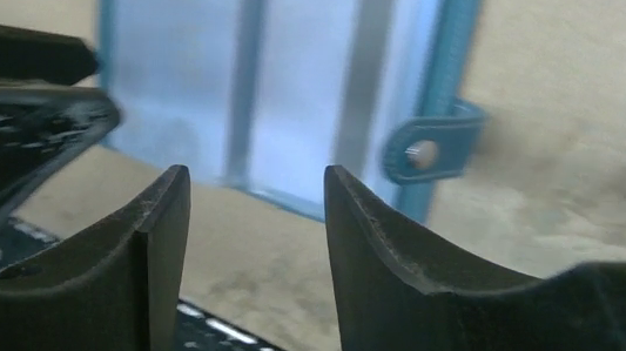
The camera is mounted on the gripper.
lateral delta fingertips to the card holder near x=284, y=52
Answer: Probably 0.4 in right.
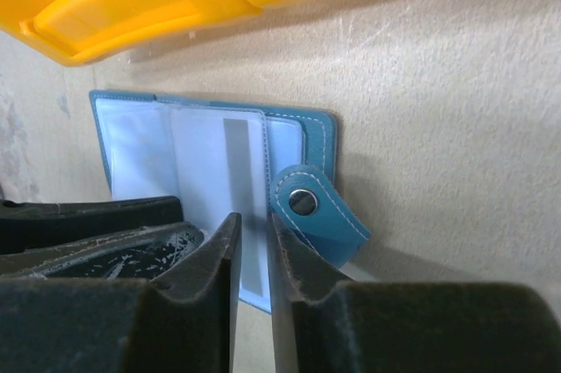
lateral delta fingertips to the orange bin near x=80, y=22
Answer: Probably 2.6 in left.
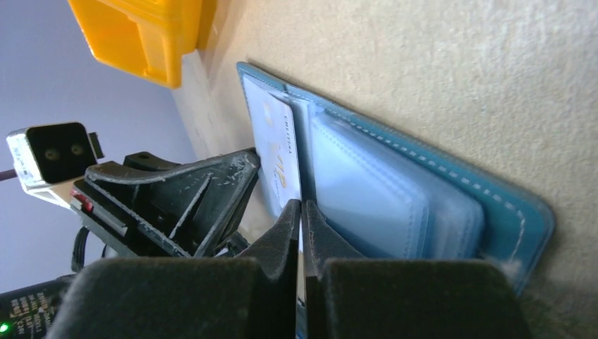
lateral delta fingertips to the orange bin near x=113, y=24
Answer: Probably 6.1 in left.
